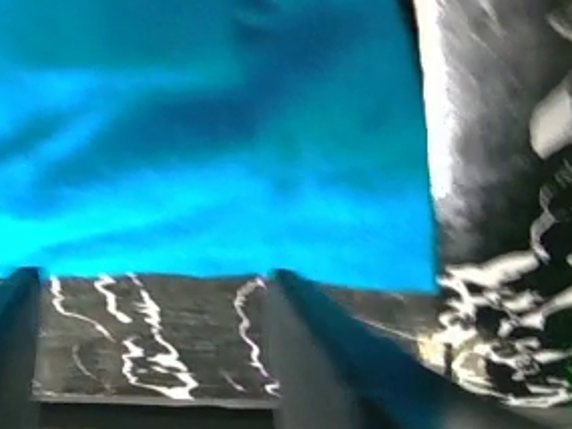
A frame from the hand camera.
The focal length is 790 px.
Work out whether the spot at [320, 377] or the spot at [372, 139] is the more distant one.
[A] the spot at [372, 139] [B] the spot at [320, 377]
[A]

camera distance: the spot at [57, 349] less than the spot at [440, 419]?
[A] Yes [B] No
[B]

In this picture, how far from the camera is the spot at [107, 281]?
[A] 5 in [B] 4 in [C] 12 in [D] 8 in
[D]

